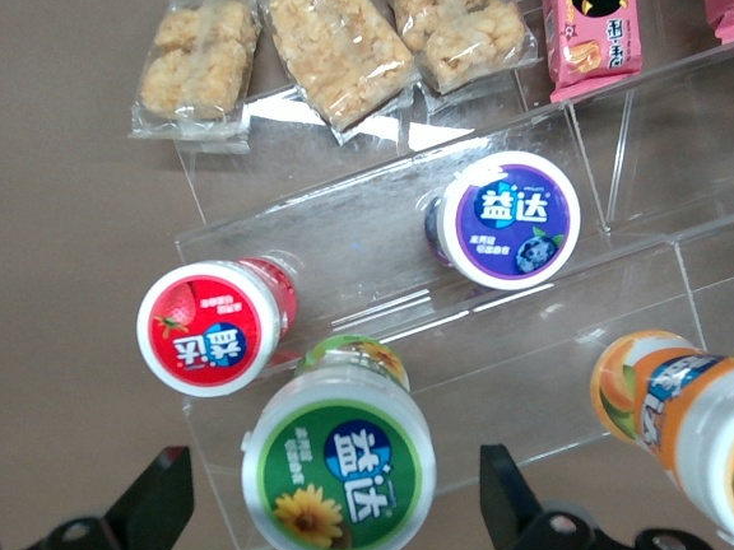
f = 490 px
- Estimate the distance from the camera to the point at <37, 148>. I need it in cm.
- Around 36.1cm.
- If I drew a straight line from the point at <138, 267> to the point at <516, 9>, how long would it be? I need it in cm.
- It comes to 31.3cm.
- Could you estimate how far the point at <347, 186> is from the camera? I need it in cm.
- I'd estimate 35.8cm.
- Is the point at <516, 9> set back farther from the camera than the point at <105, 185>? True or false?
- False
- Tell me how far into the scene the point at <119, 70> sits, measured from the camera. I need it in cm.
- 35.8cm, roughly.
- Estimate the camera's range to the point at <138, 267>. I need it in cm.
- It's about 36.5cm away.
